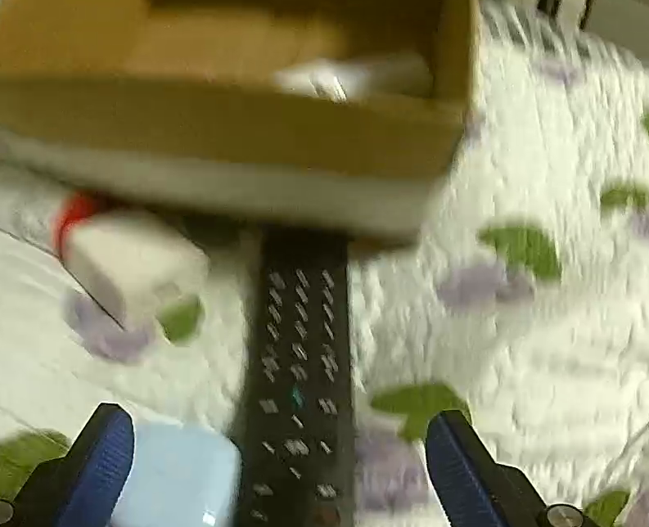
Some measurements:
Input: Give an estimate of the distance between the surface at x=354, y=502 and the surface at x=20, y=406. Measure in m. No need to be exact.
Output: 0.13 metres
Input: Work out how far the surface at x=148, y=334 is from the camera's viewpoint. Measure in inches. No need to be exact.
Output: 8 inches
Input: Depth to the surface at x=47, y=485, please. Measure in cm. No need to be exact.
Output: 7 centimetres
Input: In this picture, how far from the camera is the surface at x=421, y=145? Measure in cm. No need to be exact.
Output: 17 centimetres
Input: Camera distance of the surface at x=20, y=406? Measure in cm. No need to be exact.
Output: 17 centimetres
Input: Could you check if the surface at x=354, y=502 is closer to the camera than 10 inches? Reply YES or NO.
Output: YES
